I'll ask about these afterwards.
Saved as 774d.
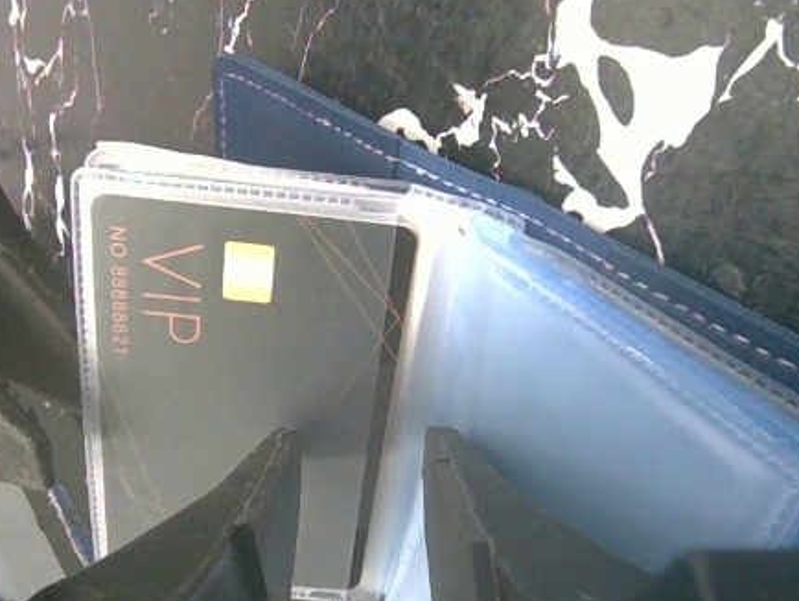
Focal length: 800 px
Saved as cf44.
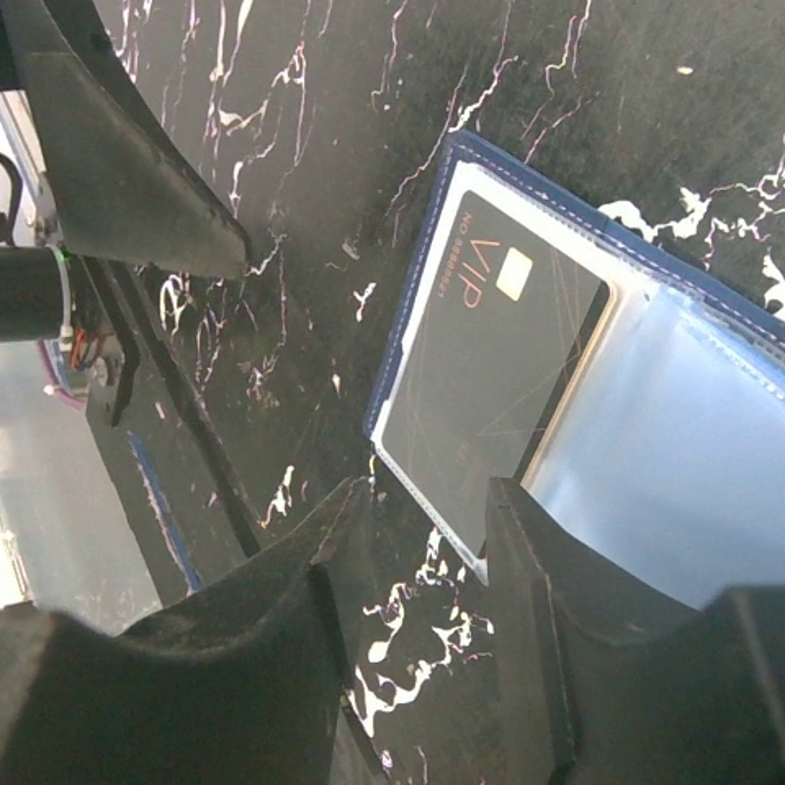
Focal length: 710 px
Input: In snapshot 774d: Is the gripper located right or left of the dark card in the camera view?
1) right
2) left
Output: 1
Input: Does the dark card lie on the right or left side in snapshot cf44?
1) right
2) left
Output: 1
